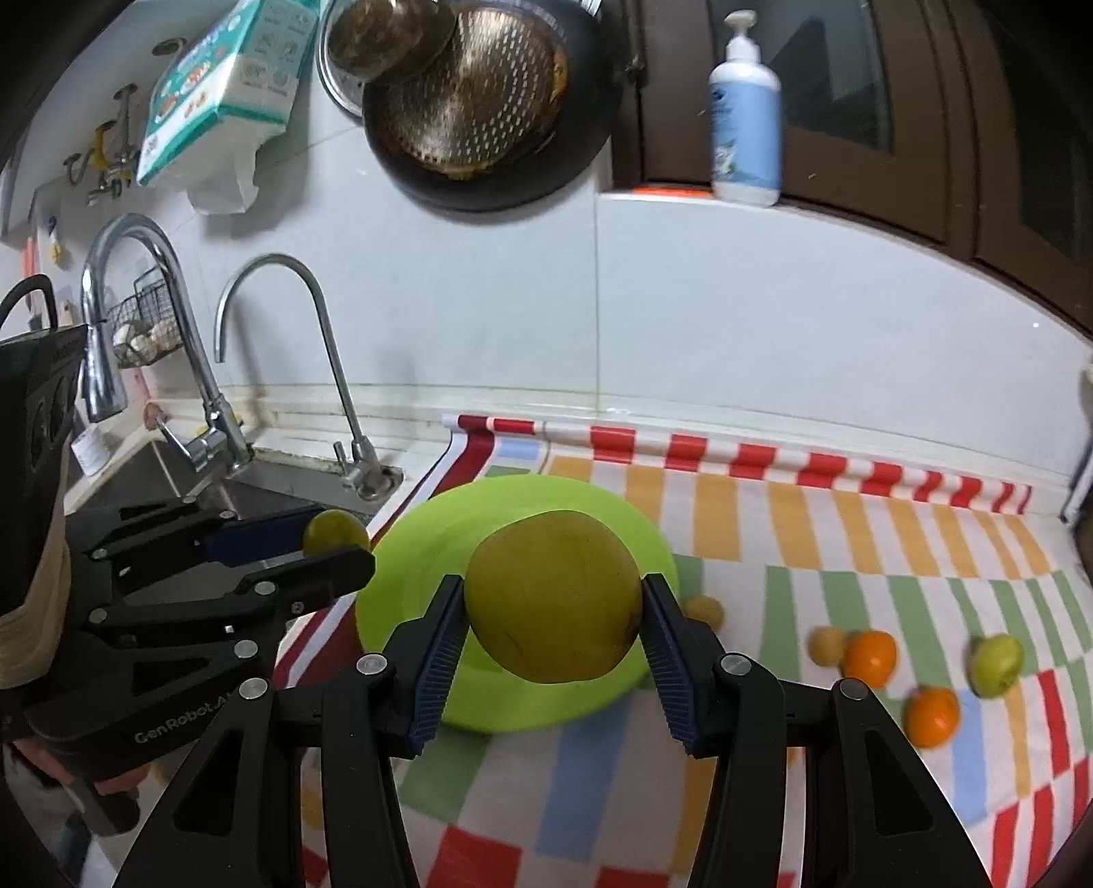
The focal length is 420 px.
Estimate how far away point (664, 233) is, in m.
0.294
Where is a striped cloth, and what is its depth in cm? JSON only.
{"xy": [798, 541], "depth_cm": 30.8}
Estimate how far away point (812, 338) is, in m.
0.305
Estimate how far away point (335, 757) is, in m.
0.047
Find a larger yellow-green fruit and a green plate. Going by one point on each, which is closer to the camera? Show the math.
Larger yellow-green fruit: at (552, 590), depth: about 9.6 cm
Green plate: at (430, 544), depth: about 31.6 cm
Compare the depths: 9.6 < 31.6
Closer to the camera: larger yellow-green fruit
